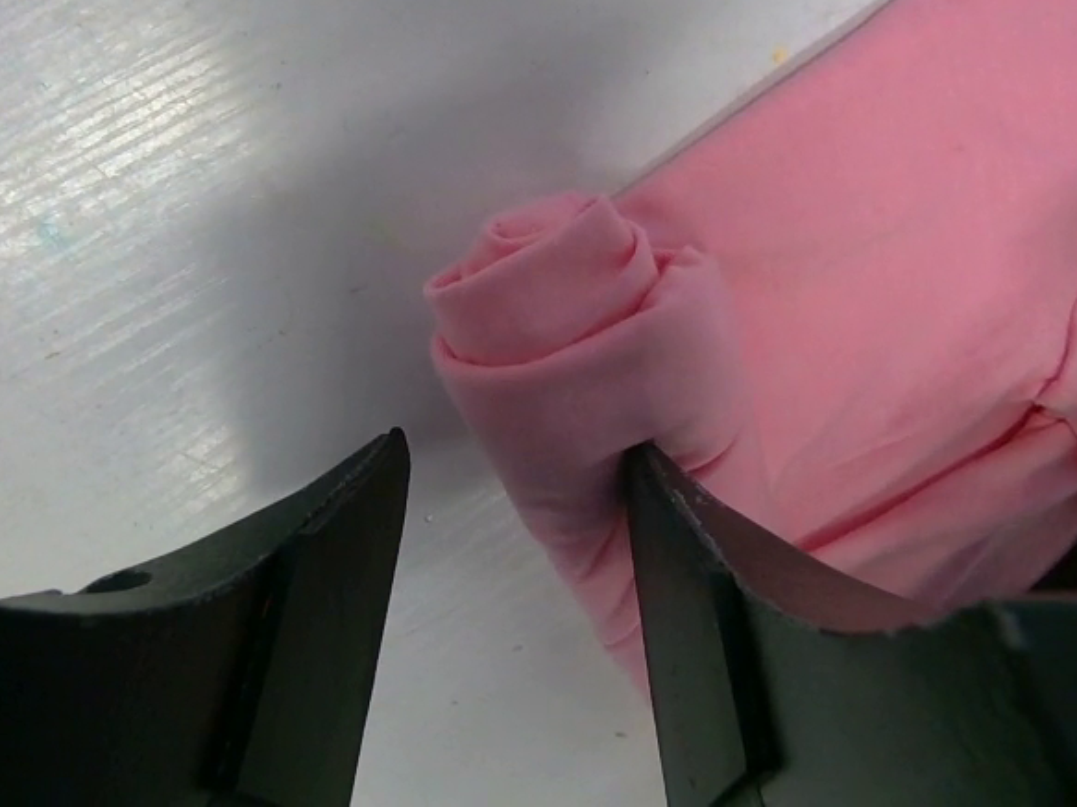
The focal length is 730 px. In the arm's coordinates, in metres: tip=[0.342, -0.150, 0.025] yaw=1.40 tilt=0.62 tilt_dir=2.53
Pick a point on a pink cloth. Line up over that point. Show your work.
Pink cloth: at (893, 372)
Going straight down, the gripper lands at: (515, 454)
Offset right in the picture ≈ 0.101 m
Offset up in the picture ≈ 0.005 m
Picture right, in the arm's axes = (cos(yaw), sin(yaw)) = (cos(1.40), sin(1.40)) = (0.170, 0.985)
Picture up, in the arm's axes = (-sin(yaw), cos(yaw)) = (-0.985, 0.170)
Move = offset right · picture right + offset up · picture up = 0.101 · (0.170, 0.985) + 0.005 · (-0.985, 0.170) = (0.012, 0.100) m
Goal = tip + move = (0.342, -0.150) + (0.012, 0.100) = (0.354, -0.050) m
Length of the move = √(0.012² + 0.100²) = 0.101 m
Already lined up (within 0.02 m)? 0.101 ≥ 0.02, so no
